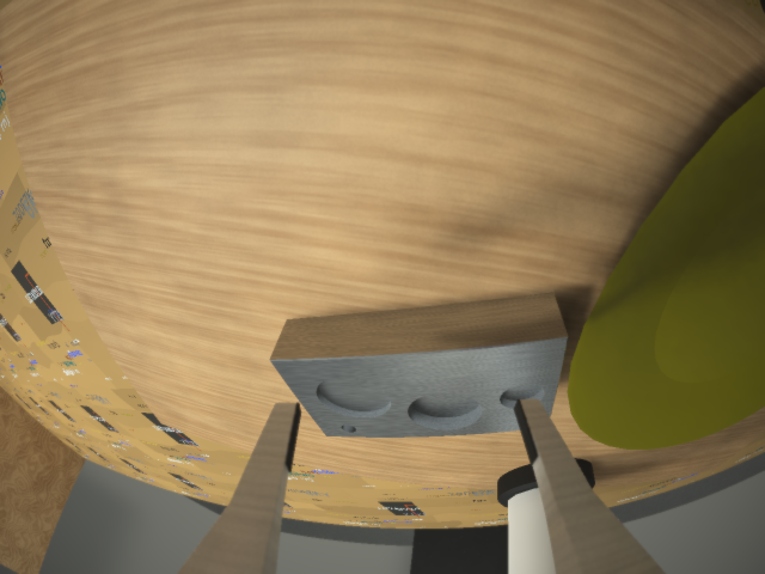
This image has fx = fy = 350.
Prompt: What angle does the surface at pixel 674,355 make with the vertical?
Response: 90 deg

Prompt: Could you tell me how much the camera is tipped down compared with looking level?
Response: 50 deg

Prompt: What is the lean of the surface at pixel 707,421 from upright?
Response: 67 deg

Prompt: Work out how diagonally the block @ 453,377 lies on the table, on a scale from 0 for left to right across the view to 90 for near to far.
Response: 14 deg

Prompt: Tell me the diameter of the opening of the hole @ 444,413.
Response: 3.5 cm

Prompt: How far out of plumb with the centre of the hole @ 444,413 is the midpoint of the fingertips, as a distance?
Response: 5.8 cm

